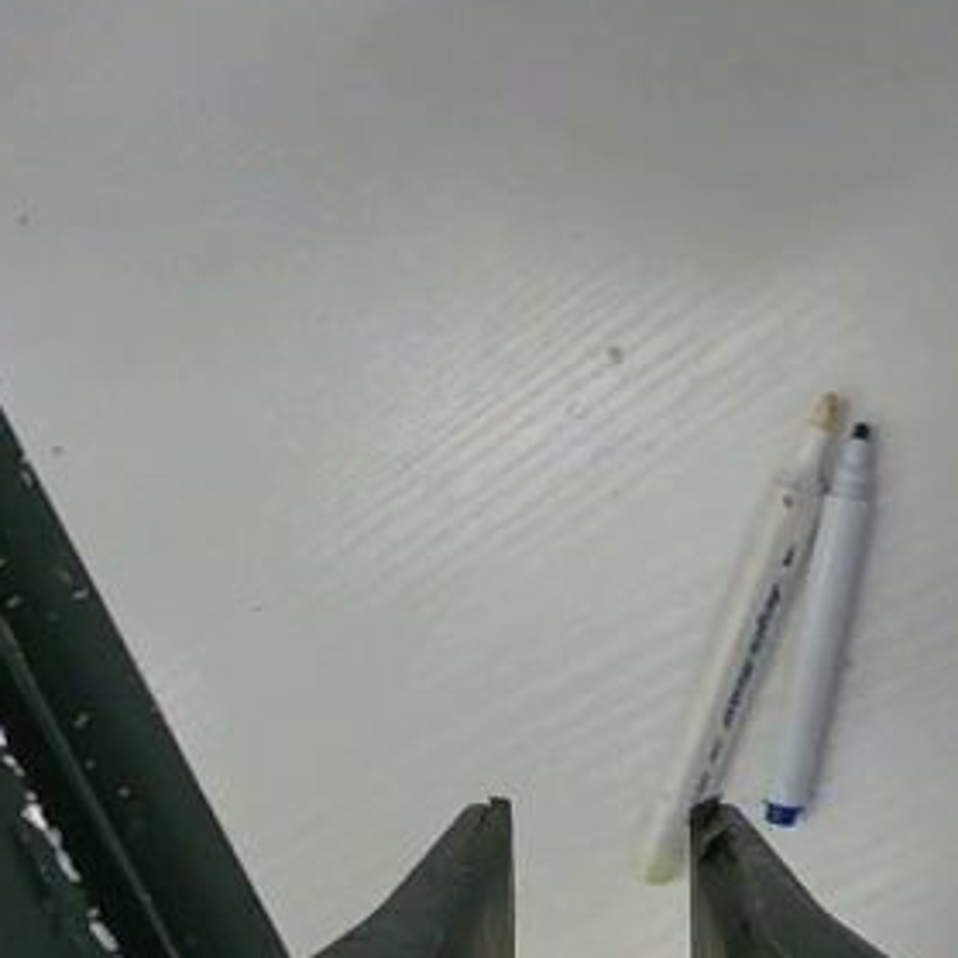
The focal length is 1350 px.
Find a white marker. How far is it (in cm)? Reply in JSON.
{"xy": [767, 578], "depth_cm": 28.1}
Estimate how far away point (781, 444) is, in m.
0.286
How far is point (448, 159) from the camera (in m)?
0.304
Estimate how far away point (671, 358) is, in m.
0.292
